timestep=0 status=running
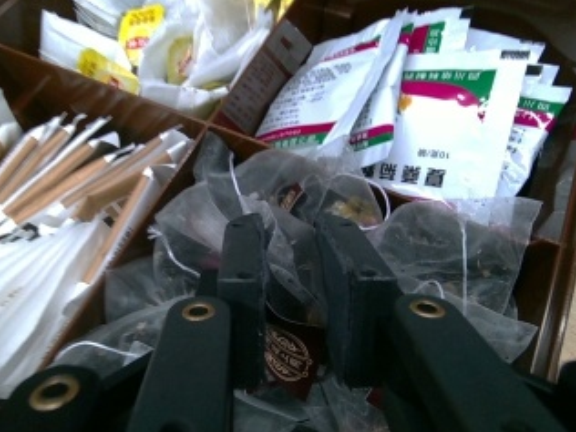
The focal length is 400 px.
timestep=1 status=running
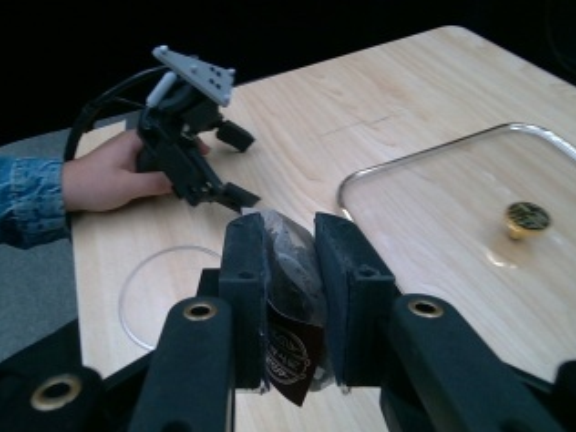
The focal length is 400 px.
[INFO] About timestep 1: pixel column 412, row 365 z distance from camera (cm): 6.3
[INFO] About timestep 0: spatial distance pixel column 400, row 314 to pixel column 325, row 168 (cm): 6.3
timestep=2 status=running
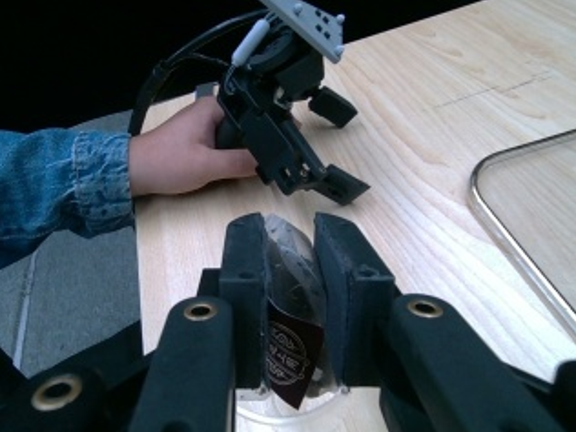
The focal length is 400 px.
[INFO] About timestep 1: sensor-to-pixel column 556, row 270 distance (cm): 33.6
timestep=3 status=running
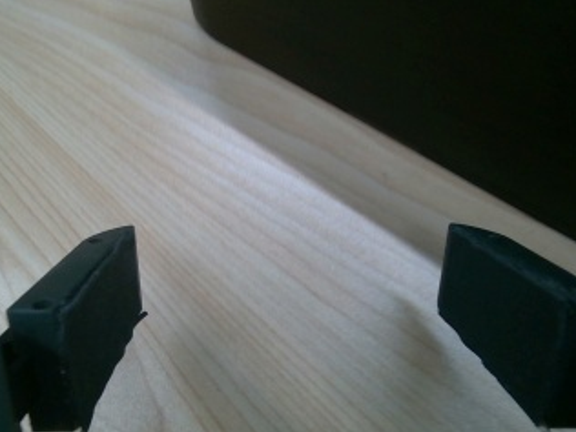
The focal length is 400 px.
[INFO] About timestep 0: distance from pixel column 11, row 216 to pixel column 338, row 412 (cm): 14.5
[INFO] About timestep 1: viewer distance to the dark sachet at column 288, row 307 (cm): 9.3
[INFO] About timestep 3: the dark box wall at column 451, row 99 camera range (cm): 11.9
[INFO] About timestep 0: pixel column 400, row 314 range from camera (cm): 6.9
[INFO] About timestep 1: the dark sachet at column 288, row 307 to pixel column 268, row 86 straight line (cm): 49.0
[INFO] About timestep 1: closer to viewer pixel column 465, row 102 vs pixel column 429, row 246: pixel column 429, row 246
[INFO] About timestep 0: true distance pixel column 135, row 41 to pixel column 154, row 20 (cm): 1.3
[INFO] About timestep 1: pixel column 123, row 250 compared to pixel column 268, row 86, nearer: pixel column 123, row 250
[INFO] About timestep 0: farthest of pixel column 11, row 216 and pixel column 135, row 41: pixel column 135, row 41
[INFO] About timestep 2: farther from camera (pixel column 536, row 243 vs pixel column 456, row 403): pixel column 536, row 243
